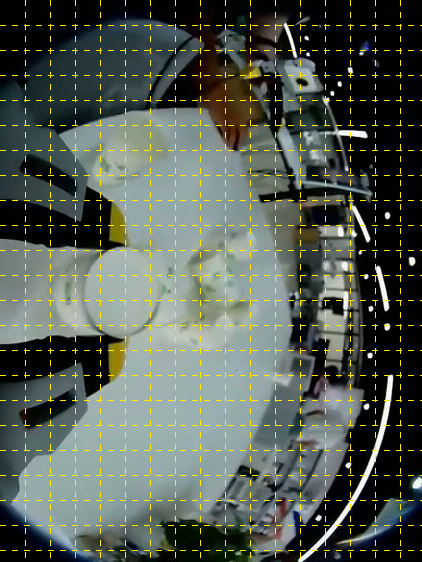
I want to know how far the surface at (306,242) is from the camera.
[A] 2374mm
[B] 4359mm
B
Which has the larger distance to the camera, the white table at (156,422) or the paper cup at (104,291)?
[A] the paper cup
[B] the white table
B
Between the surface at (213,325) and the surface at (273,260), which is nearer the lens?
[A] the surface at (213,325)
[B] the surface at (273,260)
A
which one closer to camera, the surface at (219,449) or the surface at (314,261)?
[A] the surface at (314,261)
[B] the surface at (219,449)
B
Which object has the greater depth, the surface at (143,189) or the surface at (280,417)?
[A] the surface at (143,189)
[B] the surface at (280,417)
B
